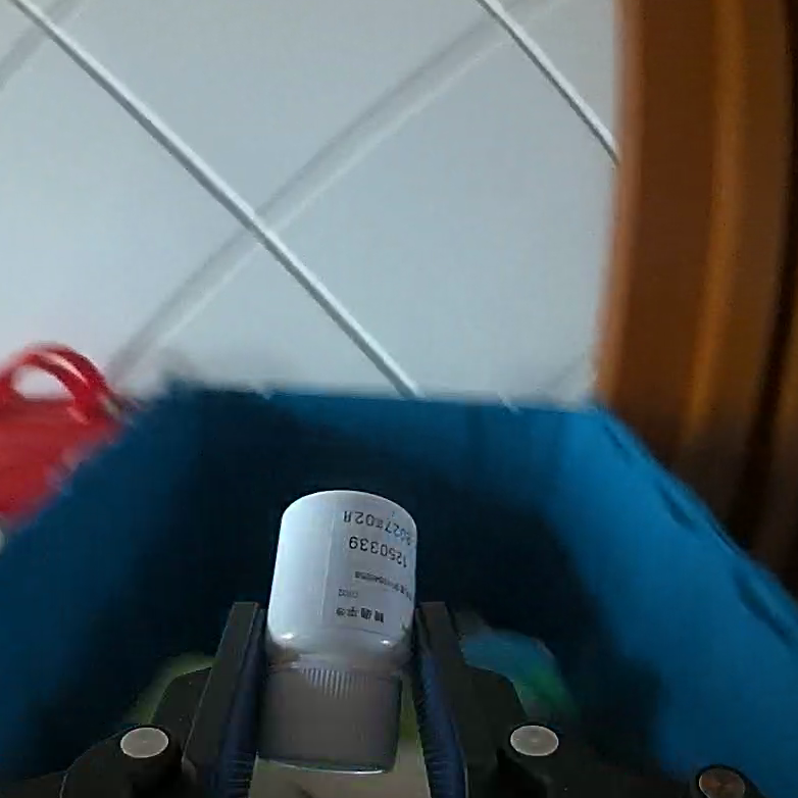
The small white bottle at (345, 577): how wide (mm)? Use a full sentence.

In reality, the small white bottle at (345, 577) is 27 millimeters wide.

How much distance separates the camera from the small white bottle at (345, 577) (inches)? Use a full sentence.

The estimated depth of the small white bottle at (345, 577) from the camera is 4.6 inches.

